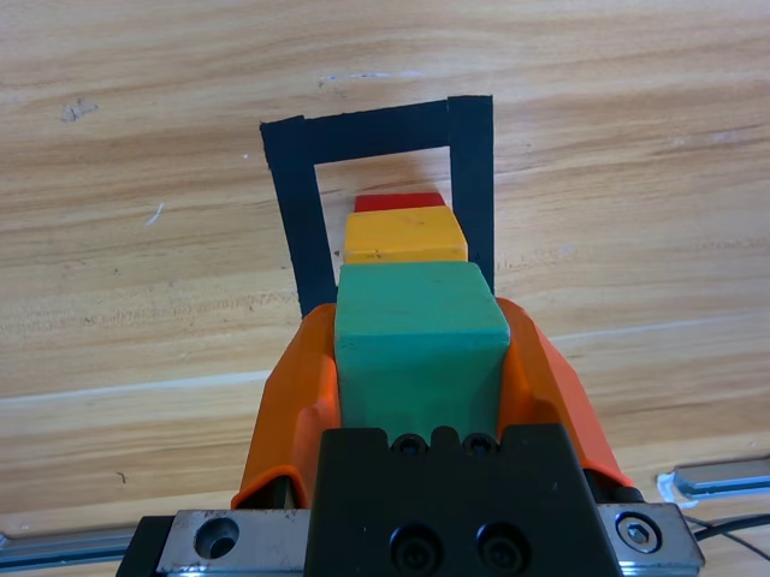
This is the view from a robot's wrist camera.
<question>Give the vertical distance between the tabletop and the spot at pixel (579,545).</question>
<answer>Its height is 18.1 centimetres.</answer>
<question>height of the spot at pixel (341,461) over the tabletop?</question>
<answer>Its height is 16.6 centimetres.</answer>
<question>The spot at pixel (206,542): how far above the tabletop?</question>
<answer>Its height is 17.0 centimetres.</answer>
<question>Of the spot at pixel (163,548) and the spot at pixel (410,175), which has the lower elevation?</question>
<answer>The spot at pixel (410,175) is lower.</answer>
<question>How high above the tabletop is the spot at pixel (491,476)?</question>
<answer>It's 17.0 centimetres up.</answer>
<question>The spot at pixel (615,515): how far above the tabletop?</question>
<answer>Its height is 17.1 centimetres.</answer>
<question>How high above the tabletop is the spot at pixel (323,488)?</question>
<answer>It's 17.1 centimetres up.</answer>
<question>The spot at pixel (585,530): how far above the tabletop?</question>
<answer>It's 17.9 centimetres up.</answer>
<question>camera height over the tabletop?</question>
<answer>It's 22.0 centimetres up.</answer>
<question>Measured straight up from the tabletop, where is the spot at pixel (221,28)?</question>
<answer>It's 0.0 centimetres up.</answer>
